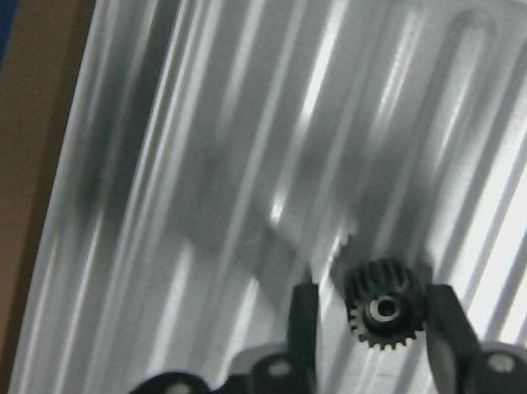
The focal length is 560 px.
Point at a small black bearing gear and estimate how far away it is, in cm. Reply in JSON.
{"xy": [383, 291], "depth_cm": 14.6}
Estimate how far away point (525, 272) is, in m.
0.160
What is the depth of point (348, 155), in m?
0.150
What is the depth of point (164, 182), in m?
0.149
